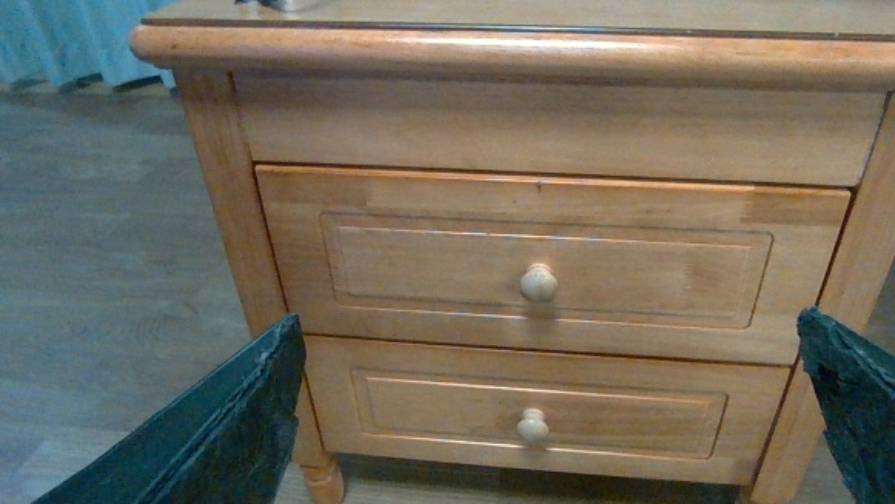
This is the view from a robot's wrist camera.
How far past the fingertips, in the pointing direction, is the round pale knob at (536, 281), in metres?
0.242 metres
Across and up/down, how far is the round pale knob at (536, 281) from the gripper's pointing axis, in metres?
0.019 metres right / 0.181 metres down
